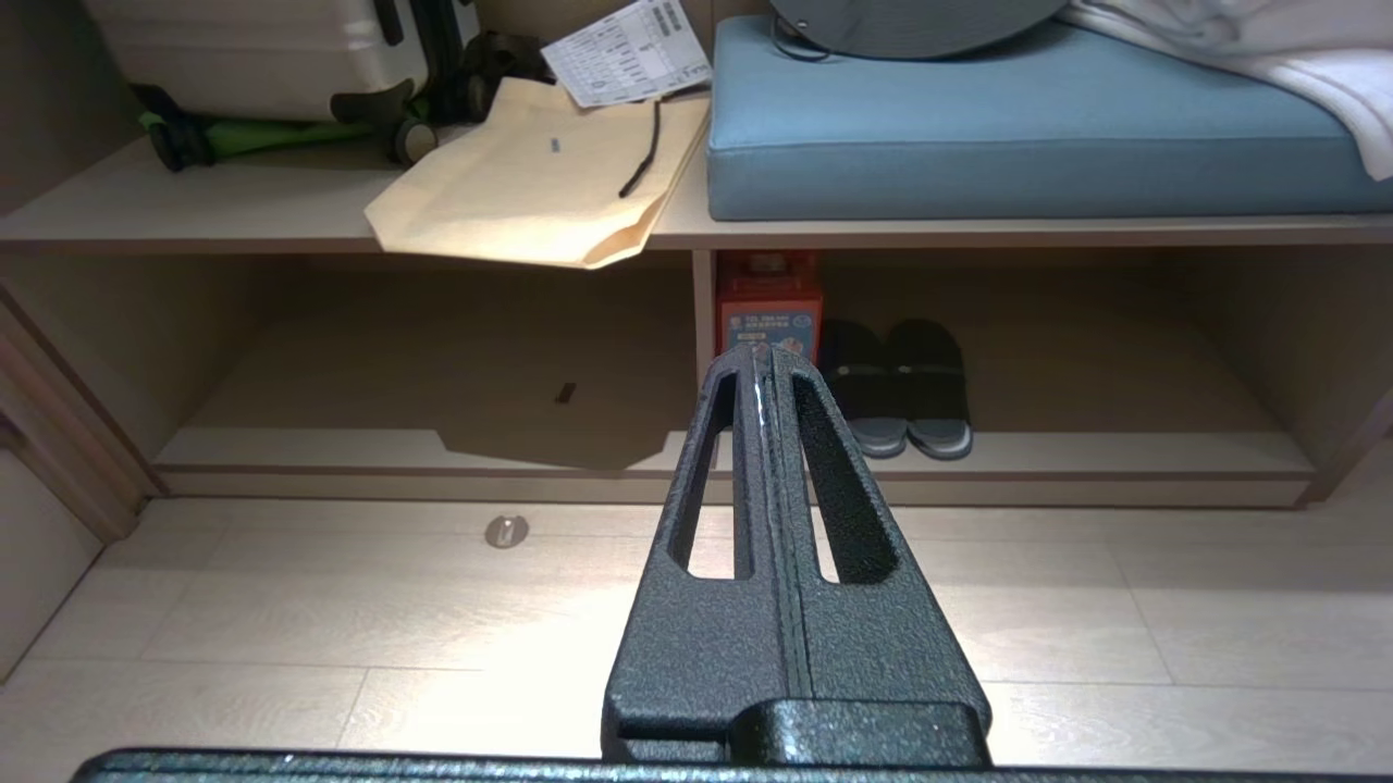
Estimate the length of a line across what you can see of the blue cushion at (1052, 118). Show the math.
Real span ≈ 58.0 cm
Opposite edges: (713, 118), (1333, 118)
Span in pixels = 1333 − 713 = 620 px
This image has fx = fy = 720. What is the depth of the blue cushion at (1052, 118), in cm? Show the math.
Depth = focal length × real span / span in pixels = 720 × 58.0 / 620 = 67.4 cm
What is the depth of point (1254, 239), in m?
0.70
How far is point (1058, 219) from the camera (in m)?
0.71
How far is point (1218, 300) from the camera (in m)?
1.08
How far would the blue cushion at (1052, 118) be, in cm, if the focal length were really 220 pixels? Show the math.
Depth = focal length × real span / span in pixels = 220 × 58.0 / 620 = 20.6 cm
